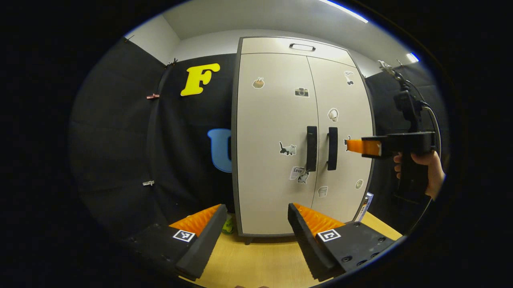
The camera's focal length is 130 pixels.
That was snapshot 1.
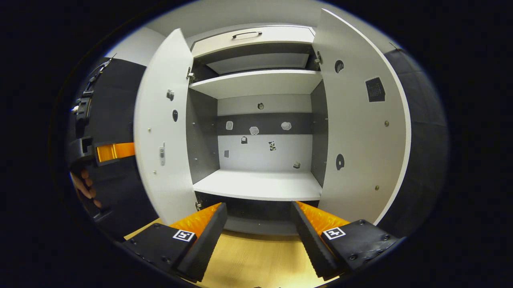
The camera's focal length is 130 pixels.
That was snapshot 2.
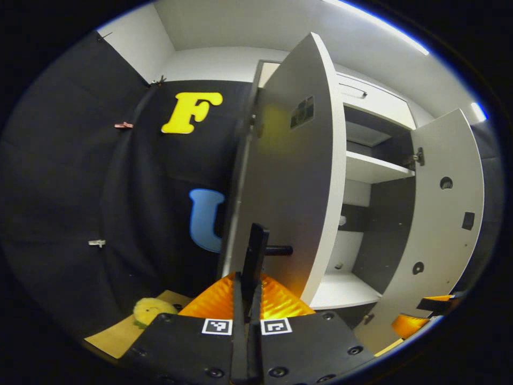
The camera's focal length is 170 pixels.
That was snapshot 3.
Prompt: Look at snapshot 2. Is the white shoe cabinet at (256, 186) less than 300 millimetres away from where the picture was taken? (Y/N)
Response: N

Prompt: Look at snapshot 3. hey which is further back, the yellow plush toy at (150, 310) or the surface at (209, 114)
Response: the surface at (209, 114)

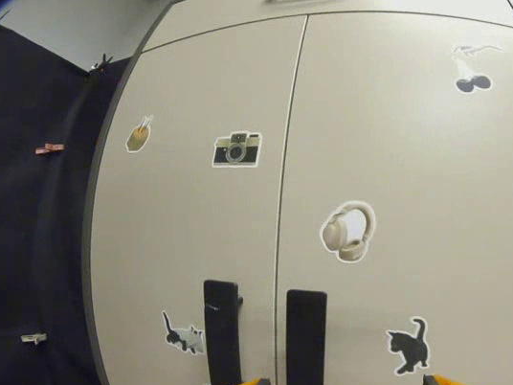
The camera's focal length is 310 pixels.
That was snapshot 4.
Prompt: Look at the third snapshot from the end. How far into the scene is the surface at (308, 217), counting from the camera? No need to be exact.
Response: 103 millimetres

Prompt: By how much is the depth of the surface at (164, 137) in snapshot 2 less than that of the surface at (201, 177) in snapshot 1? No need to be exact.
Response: 470 millimetres

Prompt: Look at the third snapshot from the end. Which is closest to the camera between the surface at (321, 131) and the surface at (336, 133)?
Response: the surface at (336, 133)

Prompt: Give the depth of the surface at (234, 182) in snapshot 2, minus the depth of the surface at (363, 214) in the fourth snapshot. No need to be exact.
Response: 250 millimetres

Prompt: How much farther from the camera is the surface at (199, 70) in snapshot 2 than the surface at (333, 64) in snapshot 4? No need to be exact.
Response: 150 millimetres

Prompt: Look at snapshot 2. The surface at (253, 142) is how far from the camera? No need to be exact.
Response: 617 millimetres

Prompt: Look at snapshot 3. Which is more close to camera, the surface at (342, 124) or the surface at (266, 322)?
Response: the surface at (266, 322)

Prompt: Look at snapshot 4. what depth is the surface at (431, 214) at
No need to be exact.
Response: 211 millimetres

